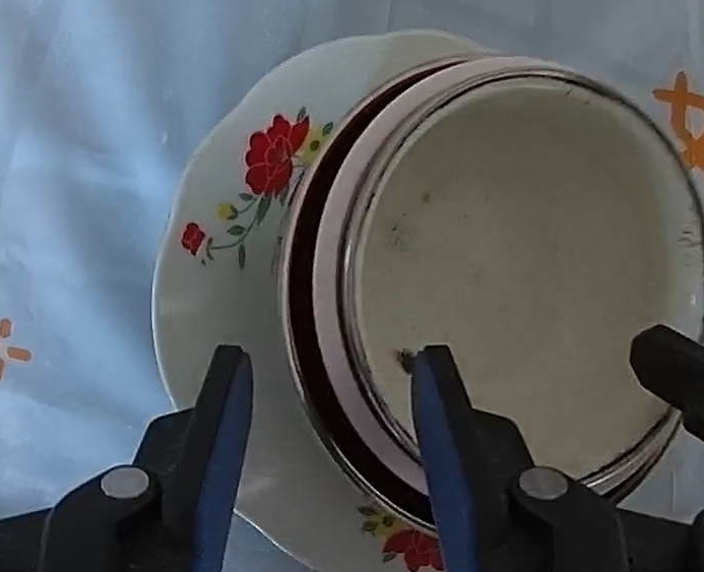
Question: what is distance between the dark red bowl at (306, 236) and the floral plate at (240, 214)
(Unit: m)
Answer: 0.054 meters.

Question: Say the depth of the floral plate at (240, 214). (Unit: m)
Answer: 0.179 meters.

Question: Need the closer of the point at (297, 292) and the cream enamel bowl at (523, 236) to the camera.
Answer: The point at (297, 292).

